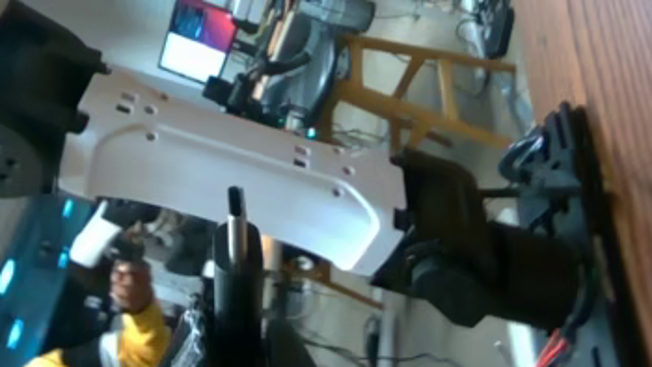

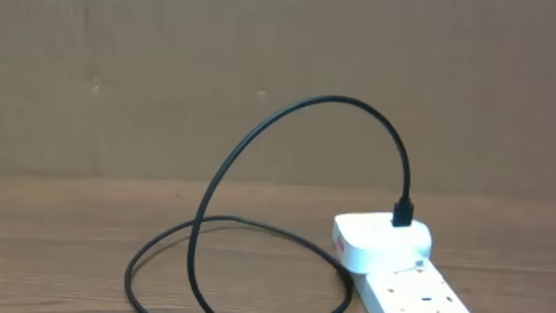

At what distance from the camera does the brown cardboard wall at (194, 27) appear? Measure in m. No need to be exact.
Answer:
0.56
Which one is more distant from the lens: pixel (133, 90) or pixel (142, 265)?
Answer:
pixel (133, 90)
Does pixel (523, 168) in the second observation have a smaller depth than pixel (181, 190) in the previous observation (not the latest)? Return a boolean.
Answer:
false
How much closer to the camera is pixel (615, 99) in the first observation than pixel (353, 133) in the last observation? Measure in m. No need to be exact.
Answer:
0.14
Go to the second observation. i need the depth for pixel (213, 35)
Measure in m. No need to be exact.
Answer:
0.57
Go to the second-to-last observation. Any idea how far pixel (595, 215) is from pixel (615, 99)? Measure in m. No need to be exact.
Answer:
0.09
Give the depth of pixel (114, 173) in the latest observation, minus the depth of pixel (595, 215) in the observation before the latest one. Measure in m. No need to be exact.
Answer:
0.18
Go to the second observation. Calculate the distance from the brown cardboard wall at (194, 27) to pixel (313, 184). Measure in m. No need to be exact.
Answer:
0.23
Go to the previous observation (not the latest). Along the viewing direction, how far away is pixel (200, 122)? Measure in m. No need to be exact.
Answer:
0.34
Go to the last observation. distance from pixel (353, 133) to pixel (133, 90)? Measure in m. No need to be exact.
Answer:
0.25
